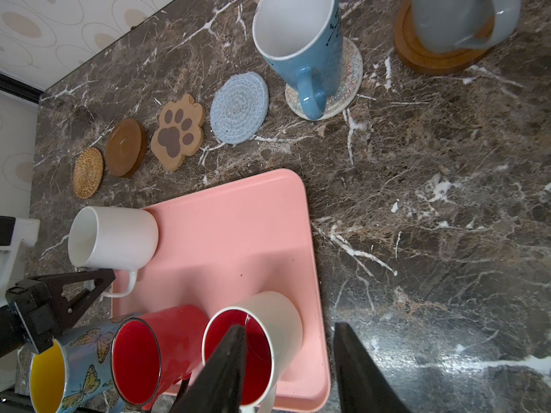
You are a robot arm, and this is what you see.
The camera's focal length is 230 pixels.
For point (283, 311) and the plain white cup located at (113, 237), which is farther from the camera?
the plain white cup located at (113, 237)
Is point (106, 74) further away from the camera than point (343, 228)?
yes
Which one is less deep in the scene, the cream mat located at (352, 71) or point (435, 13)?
point (435, 13)
